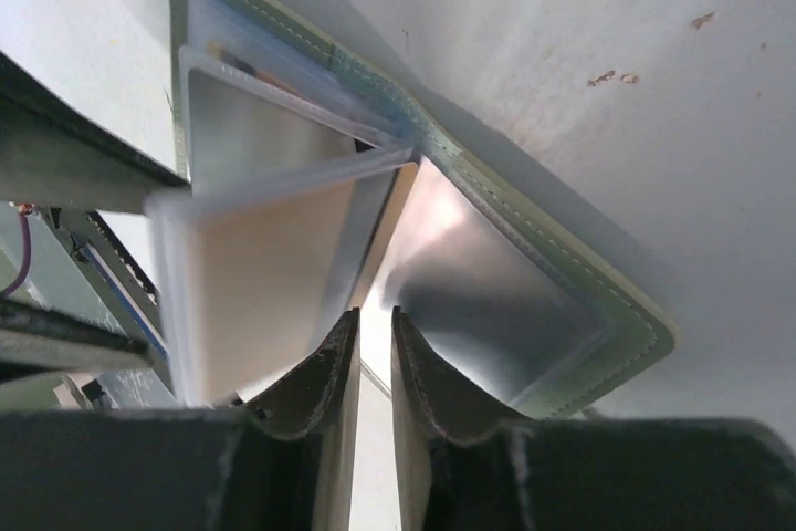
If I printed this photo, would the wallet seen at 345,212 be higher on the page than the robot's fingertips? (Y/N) Y
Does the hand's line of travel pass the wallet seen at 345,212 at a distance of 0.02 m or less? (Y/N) N
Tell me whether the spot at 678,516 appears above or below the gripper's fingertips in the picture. below
